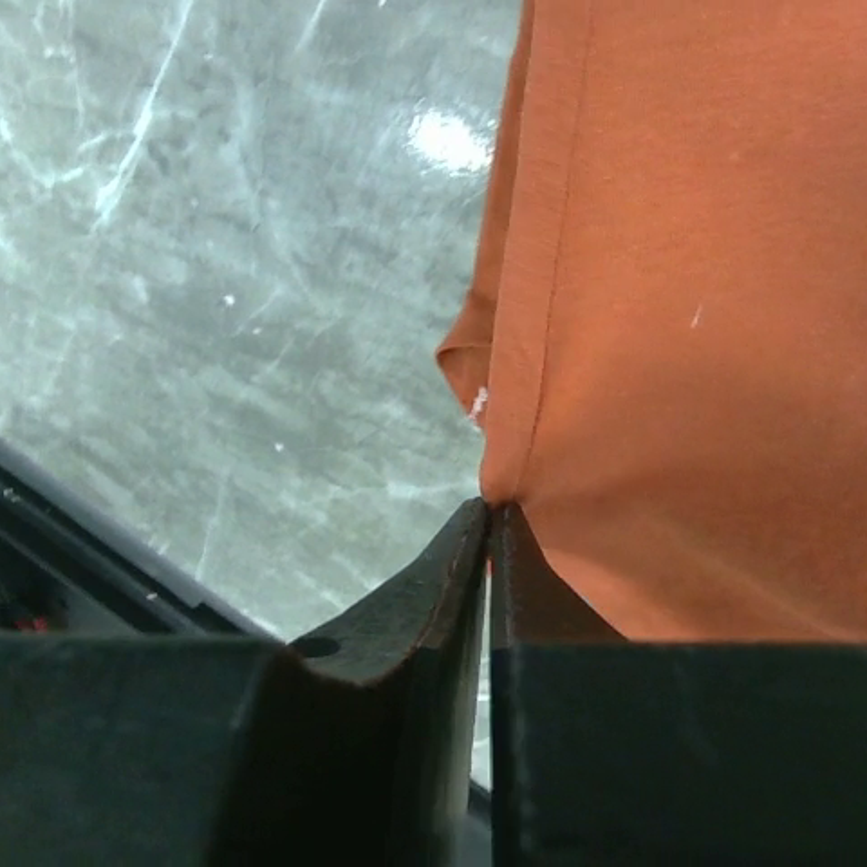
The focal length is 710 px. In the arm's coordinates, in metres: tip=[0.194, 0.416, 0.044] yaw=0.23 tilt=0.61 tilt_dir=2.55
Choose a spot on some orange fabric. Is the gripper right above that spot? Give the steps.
Orange fabric: at (768, 326)
Where the gripper would land: (518, 488)
Offset right in the picture ~ 0.047 m
Offset up in the picture ~ 0.042 m
Picture right, in the arm's axes = (cos(yaw), sin(yaw)) = (cos(0.23), sin(0.23)) = (0.974, 0.228)
Picture up, in the arm's axes = (-sin(yaw), cos(yaw)) = (-0.228, 0.974)
Move = offset right * picture right + offset up * picture up = 0.047 * (0.974, 0.228) + 0.042 * (-0.228, 0.974) = (0.036, 0.052) m
Goal = tip + move = (0.194, 0.416) + (0.036, 0.052) = (0.230, 0.468) m
Length of the move = sqrt(0.036**2 + 0.052**2) = 0.063 m
Lined up (within 0.02 m)? 0.063 >= 0.02, so no
